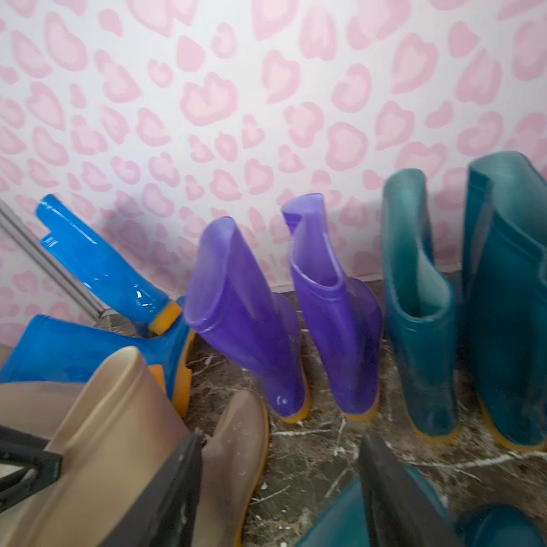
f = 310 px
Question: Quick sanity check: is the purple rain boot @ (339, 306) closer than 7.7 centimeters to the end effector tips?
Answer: No.

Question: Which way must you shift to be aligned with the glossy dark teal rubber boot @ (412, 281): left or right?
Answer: right

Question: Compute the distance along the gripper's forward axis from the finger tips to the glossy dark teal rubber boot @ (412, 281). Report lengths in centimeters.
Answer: 14.0

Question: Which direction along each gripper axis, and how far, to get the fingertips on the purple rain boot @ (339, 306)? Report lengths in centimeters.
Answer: right by 5.1, down by 4.8, forward by 15.4

